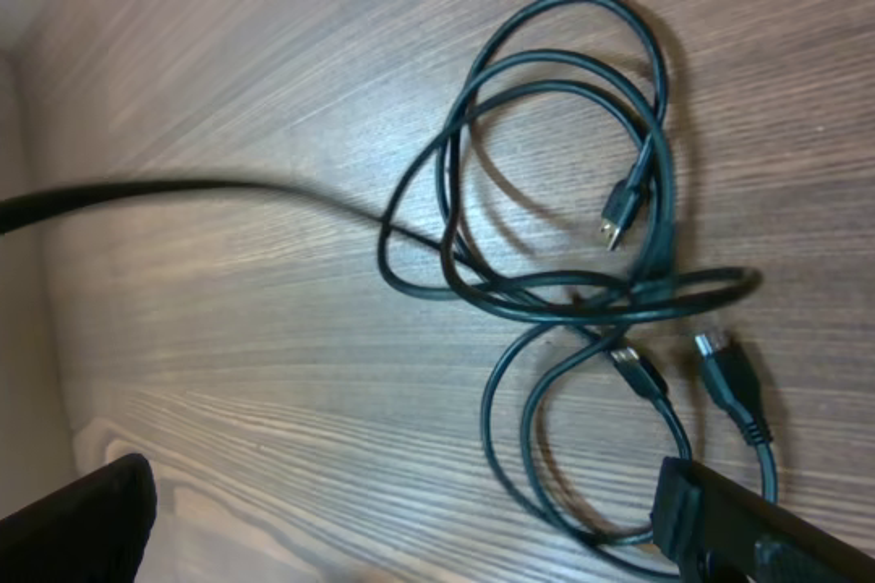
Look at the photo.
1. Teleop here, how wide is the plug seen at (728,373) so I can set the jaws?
Something like 2.0 cm.
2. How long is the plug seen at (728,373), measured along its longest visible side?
It comes to about 5.0 cm.
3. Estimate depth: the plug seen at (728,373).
It's roughly 22.3 cm from the lens.
